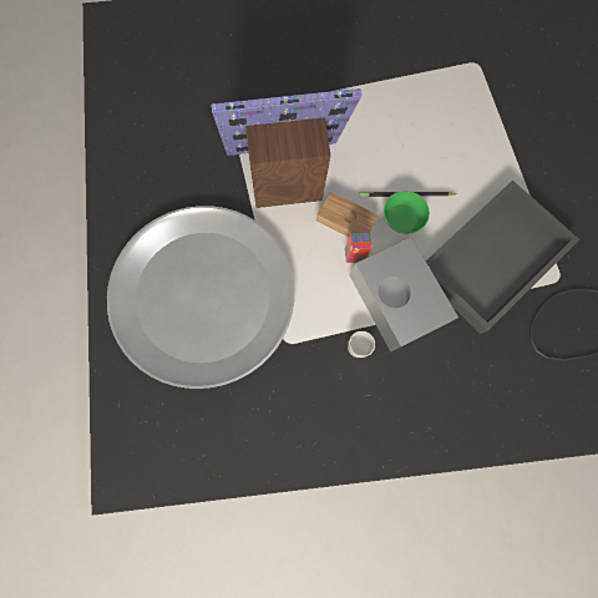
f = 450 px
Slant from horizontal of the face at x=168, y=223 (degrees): 27
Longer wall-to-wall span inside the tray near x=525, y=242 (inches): 6.9
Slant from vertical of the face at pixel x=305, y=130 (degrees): 90
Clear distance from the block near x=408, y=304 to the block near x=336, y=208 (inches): 1.3
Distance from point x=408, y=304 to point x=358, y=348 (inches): 3.7
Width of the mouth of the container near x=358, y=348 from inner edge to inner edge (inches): 1.3
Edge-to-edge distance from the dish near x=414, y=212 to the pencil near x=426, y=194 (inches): 0.4
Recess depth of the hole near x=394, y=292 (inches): 0.7
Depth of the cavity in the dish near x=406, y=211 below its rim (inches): 0.9
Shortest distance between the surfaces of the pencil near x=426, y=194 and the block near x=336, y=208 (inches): 0.9
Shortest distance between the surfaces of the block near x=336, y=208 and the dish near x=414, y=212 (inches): 0.3
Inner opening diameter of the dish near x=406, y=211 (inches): 2.5
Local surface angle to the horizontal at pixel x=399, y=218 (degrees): 0
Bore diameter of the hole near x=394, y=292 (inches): 1.7
